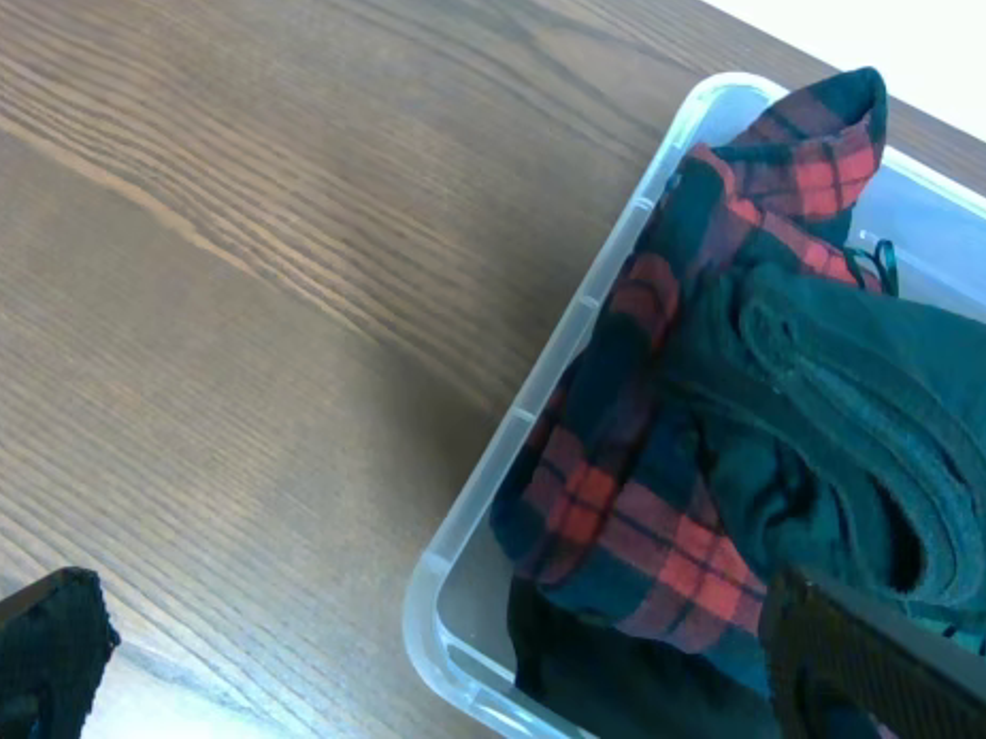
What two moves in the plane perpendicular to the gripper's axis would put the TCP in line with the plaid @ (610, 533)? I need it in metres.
Aligning the claw with the plaid @ (610, 533) in the gripper frame takes 0.066 m to the right and 0.086 m down.

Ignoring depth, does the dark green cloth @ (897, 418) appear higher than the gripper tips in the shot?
Yes.

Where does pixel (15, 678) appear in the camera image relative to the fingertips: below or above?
In the camera image, pixel (15, 678) is below the fingertips.

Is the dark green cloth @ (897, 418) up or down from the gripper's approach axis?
It's down.

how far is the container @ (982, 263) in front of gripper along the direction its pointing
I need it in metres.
Around 0.213 m to go.

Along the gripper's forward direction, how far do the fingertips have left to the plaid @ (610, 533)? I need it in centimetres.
Something like 11.6 cm.

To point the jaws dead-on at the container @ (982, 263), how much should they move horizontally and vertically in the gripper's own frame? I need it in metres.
Move 0.243 m to the right and 0.021 m down.

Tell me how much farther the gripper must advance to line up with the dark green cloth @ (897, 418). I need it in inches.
4.4 in in the pointing direction.

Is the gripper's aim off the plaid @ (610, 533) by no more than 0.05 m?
No

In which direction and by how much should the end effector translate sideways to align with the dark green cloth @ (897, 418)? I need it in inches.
Something like 5.8 in to the right.

